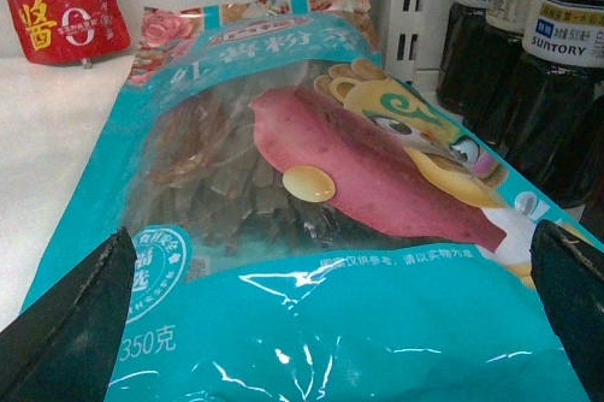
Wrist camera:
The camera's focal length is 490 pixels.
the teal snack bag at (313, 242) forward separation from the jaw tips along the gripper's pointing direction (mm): 46
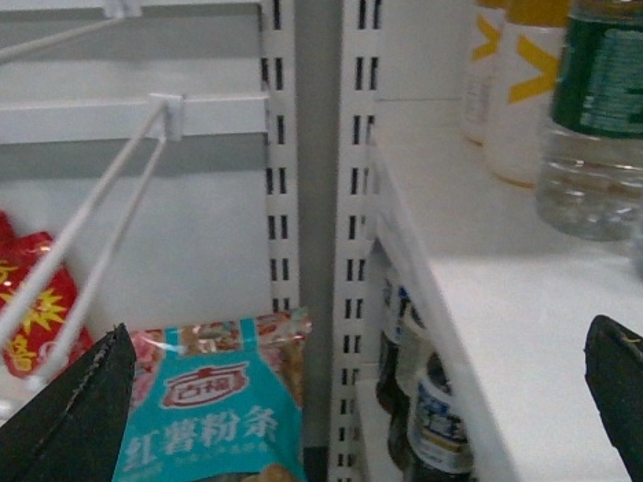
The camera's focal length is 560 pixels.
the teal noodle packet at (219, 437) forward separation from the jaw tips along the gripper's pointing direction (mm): 214
